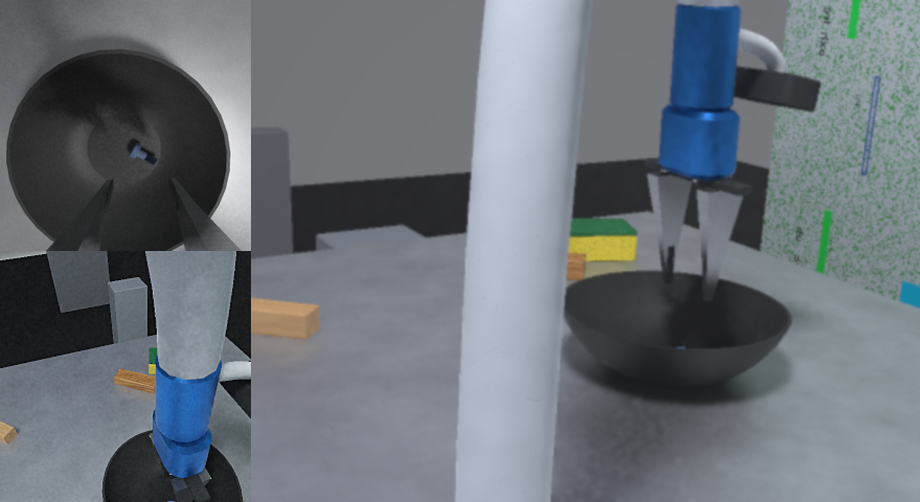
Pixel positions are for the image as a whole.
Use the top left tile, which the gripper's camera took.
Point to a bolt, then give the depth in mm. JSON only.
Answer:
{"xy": [141, 155], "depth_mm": 194}

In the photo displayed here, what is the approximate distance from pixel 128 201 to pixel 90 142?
0.073 metres

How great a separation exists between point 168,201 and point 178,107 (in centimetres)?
9.3

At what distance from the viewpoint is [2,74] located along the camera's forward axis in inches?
8.18

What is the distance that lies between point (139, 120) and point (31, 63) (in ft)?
0.387

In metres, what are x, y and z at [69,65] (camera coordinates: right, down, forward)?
(-0.041, -0.044, 0.153)

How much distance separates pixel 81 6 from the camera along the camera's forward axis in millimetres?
190

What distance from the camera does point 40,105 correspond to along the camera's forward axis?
0.561 feet

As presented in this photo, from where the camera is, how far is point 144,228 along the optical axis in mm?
193

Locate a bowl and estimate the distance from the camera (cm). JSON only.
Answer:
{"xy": [97, 138], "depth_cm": 20.7}

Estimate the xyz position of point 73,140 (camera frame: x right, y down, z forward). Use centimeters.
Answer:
(-5.1, 1.5, 20.6)

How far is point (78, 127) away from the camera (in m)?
0.204

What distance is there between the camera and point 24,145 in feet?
0.581

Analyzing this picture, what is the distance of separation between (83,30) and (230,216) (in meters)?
0.248

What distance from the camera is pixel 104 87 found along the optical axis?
0.604ft

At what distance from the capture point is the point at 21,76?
8.12 inches
